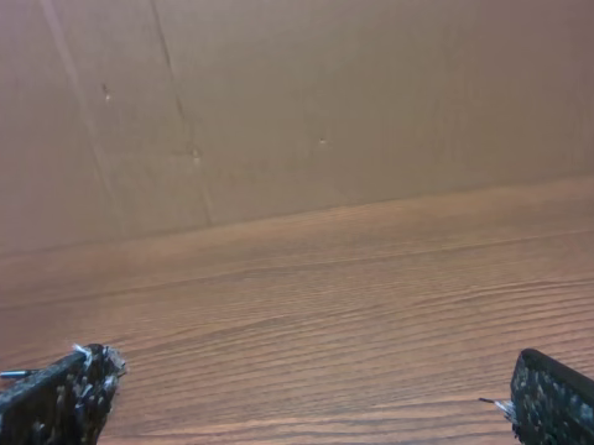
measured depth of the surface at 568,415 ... 72 millimetres.
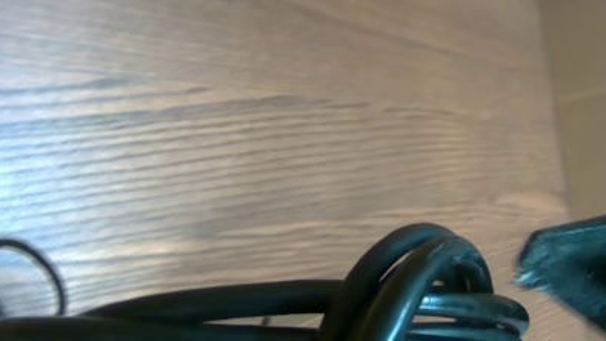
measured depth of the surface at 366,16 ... 565 millimetres.
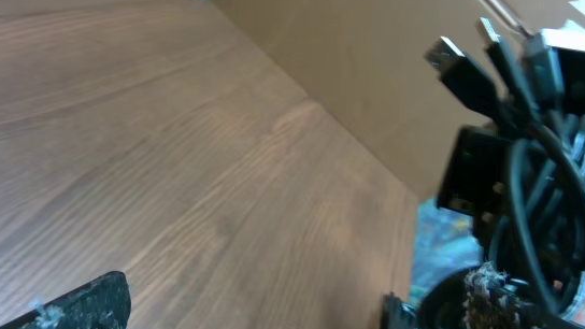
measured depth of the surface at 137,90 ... 572 millimetres.
